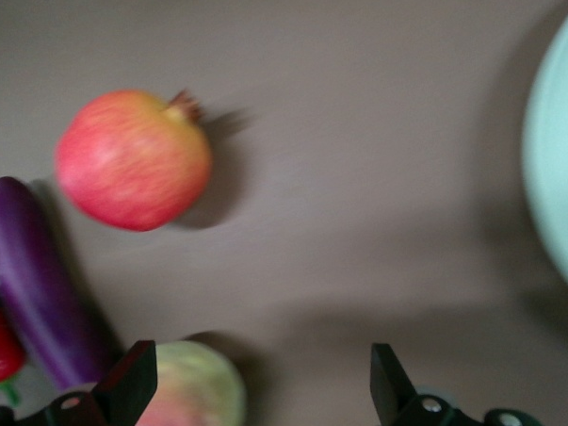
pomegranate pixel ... (134, 160)
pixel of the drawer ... No drawer in view
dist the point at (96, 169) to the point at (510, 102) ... 22.3 centimetres
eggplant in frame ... Yes
